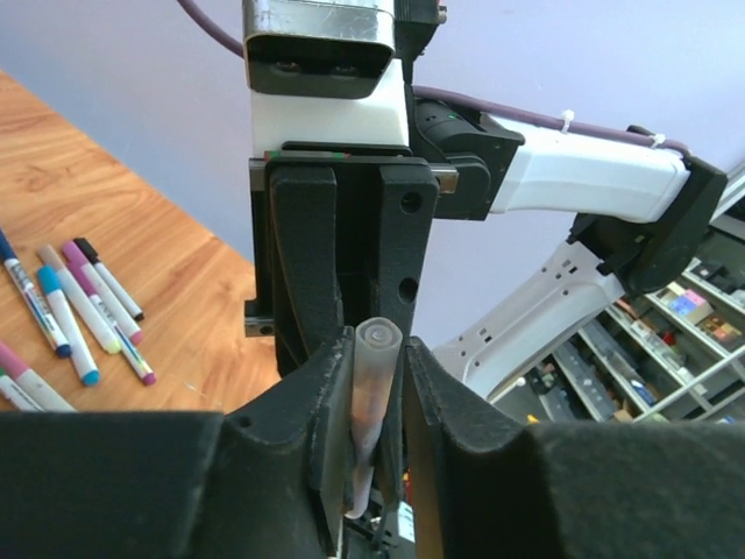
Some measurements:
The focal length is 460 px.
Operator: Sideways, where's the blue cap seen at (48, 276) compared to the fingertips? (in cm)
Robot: left by 28.8 centimetres
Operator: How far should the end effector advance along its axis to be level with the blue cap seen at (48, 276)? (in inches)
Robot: 6.5 inches
